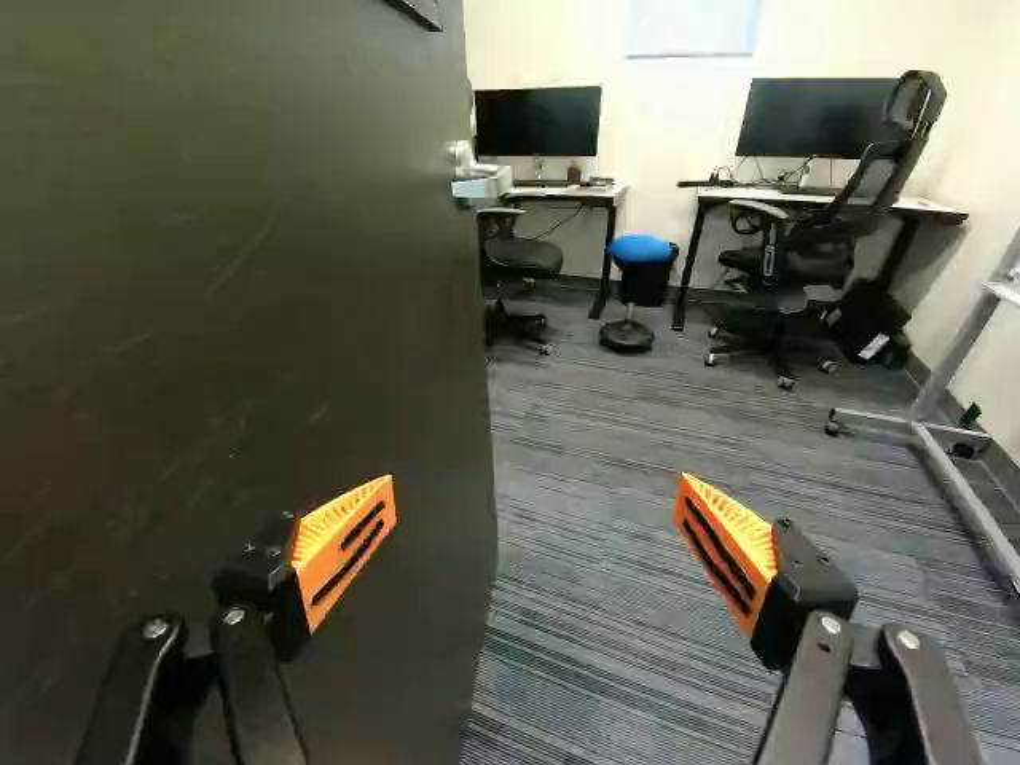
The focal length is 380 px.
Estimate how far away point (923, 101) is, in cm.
129.7
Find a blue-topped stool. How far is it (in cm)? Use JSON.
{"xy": [646, 258], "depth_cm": 183.2}
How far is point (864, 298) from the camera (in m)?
2.202
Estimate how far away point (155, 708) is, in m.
0.085
